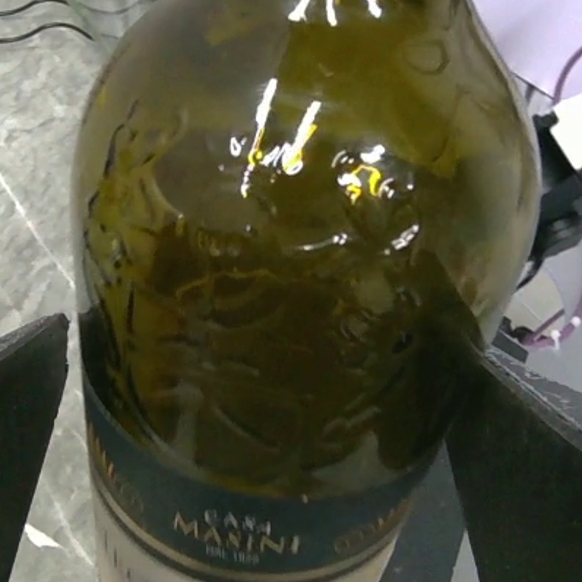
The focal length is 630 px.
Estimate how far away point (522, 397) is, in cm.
10.0
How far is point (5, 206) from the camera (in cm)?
43.7
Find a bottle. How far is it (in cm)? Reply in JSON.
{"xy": [304, 183], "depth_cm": 7.7}
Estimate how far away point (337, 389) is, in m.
0.089
